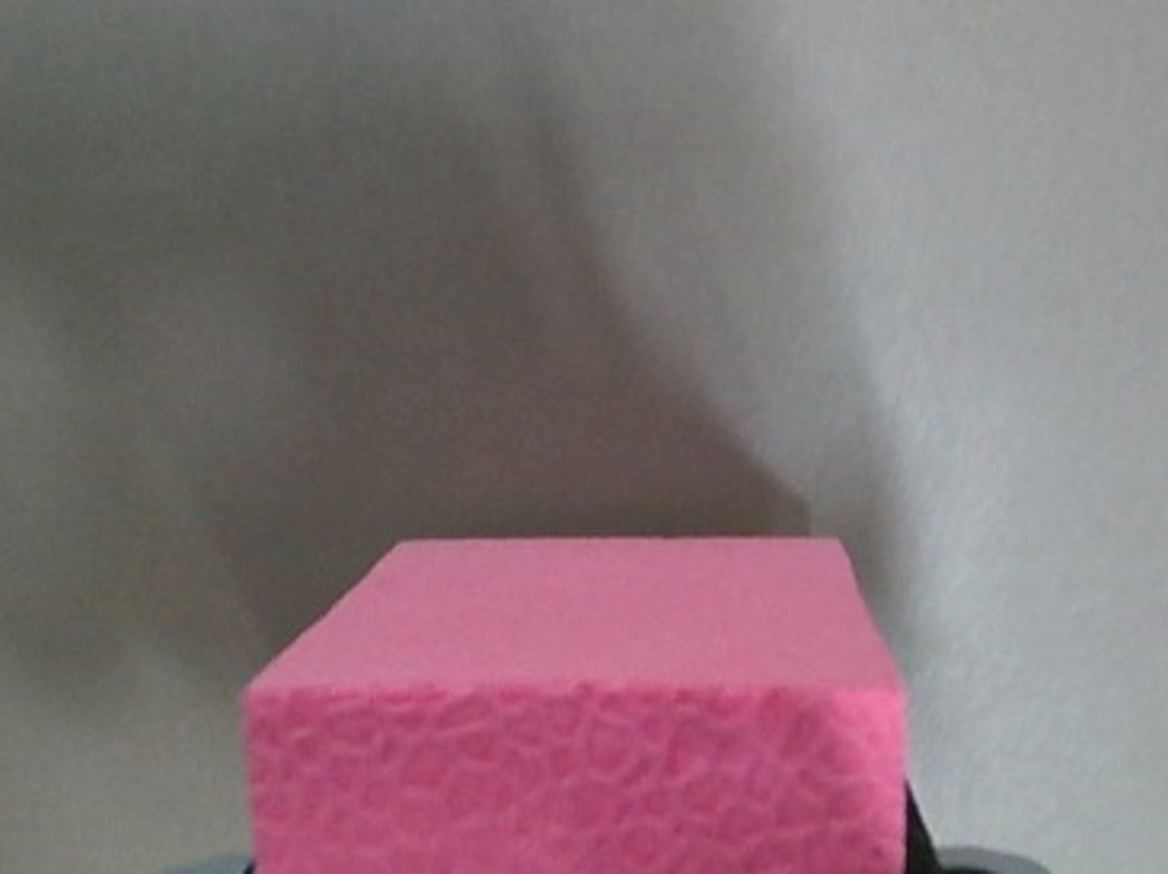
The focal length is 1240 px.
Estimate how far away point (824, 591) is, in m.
0.142
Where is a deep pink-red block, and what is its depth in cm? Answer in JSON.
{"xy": [579, 783], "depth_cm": 10.6}
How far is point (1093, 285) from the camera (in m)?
0.177
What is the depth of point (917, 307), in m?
0.175
